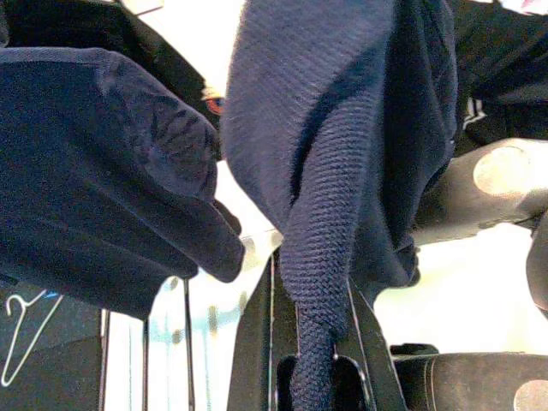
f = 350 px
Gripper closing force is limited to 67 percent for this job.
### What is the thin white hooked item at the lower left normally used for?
It looks like a clothes hanger, which is used for hanging up garments.

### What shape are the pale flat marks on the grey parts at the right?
Round

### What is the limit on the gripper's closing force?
The gripper's closing force is limited to 67 percent.

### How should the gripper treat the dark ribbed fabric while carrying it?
Hold it firmly but gently, and keep it from snagging or stretching.

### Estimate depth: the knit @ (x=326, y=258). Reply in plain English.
Relative to the camera, the knit @ (x=326, y=258) sits at a depth of 6.6 centimetres.

